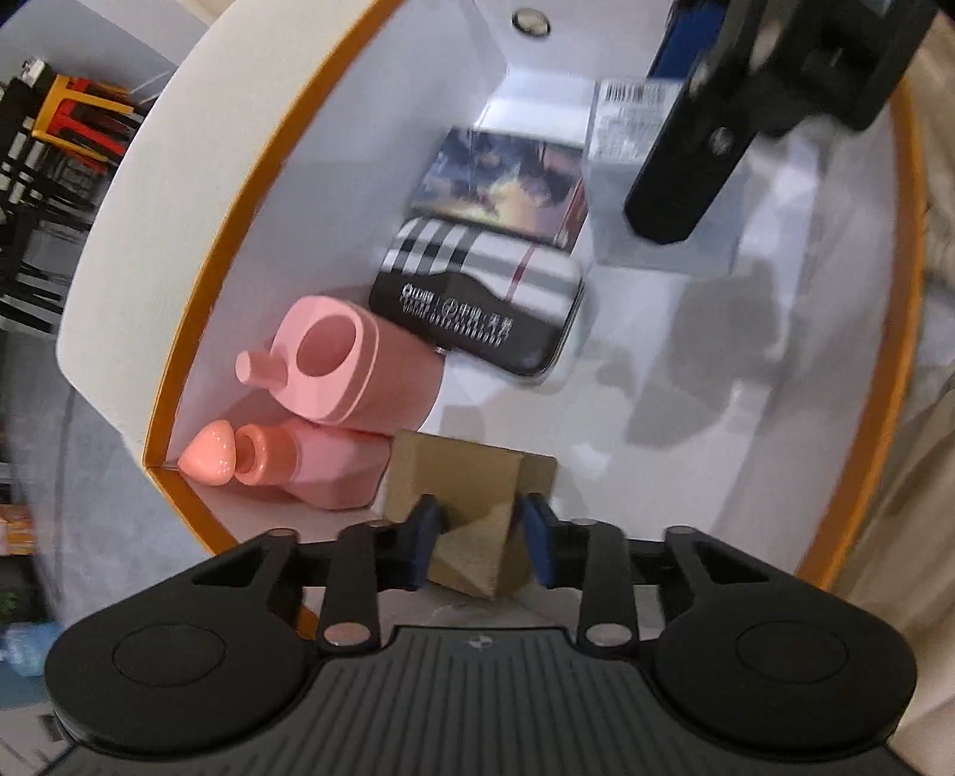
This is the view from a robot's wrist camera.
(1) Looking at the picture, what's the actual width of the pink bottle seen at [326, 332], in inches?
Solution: 1.8 inches
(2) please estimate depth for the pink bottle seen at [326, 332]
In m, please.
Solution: 0.161 metres
